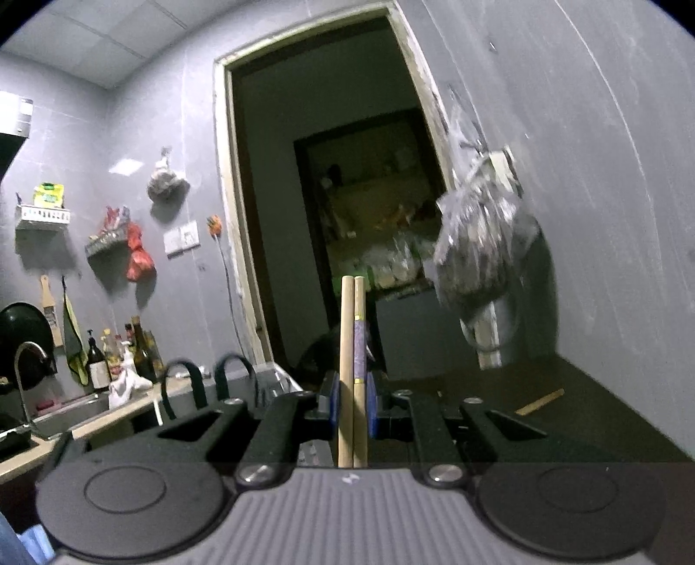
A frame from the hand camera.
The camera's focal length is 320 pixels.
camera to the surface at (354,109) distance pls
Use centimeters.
199.8 centimetres
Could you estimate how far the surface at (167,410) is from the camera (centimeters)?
21.0 centimetres
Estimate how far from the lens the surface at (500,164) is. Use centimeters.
64.9 centimetres
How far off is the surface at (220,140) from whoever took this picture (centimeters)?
100.2 centimetres
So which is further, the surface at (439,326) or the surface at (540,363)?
the surface at (439,326)
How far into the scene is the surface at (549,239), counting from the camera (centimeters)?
55.7 centimetres
